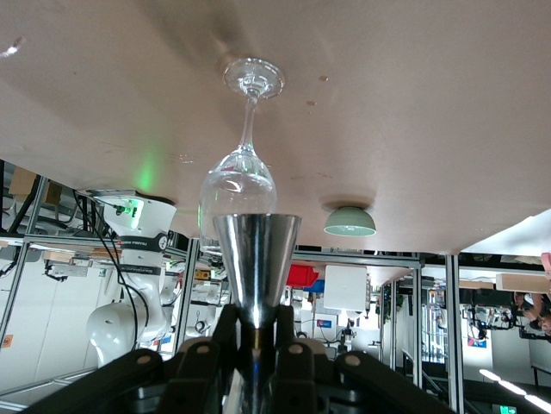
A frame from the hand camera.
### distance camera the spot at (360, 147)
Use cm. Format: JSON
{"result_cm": 51}

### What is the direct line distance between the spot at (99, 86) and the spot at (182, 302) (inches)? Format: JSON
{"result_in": 52}

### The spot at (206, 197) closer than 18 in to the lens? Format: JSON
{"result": true}

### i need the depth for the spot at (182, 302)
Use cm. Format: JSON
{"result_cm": 157}

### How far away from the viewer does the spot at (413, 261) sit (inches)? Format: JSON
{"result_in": 79}

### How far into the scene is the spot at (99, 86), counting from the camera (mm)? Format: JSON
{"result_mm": 414}

